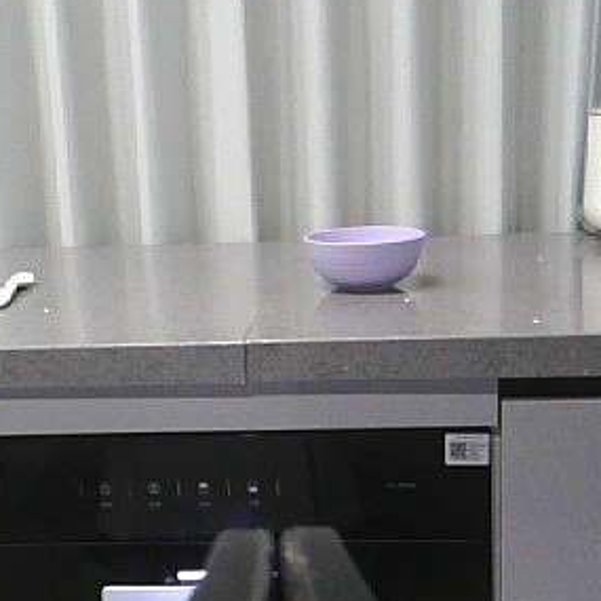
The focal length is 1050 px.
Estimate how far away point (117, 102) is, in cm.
157.5
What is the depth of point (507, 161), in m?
1.519
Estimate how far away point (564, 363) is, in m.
0.920
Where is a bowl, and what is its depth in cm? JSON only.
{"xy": [361, 260], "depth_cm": 110.0}
